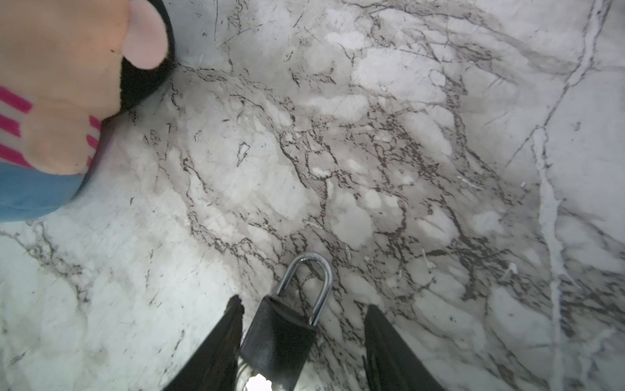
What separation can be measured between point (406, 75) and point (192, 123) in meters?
0.150

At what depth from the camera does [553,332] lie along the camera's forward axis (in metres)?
0.108

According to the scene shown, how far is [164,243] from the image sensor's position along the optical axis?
14.4 cm

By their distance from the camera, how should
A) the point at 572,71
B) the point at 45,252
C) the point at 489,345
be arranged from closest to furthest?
1. the point at 489,345
2. the point at 572,71
3. the point at 45,252

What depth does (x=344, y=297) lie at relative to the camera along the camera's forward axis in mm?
123

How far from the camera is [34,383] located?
0.136 m

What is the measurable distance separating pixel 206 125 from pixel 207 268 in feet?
0.300

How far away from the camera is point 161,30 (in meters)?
0.119

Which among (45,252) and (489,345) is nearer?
(489,345)

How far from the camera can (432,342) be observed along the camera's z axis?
4.48 inches

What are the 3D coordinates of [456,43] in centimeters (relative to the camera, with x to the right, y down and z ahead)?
(9.2, -9.1, 14.6)

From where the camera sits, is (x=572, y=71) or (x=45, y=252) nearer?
(x=572, y=71)

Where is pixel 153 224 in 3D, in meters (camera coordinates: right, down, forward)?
(-0.105, 0.018, 0.148)

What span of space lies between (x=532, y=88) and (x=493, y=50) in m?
0.031

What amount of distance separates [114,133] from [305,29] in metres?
0.164

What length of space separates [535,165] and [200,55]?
0.761ft

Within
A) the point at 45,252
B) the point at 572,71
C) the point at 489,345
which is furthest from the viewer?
the point at 45,252

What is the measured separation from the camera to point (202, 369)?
63 mm

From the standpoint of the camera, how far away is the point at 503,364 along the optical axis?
0.108m

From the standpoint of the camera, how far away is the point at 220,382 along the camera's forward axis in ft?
0.252

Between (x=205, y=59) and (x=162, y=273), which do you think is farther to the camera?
(x=205, y=59)

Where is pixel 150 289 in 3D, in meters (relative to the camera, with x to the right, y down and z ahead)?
(-0.100, 0.054, 0.139)

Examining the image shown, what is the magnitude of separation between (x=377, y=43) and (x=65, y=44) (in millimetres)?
178
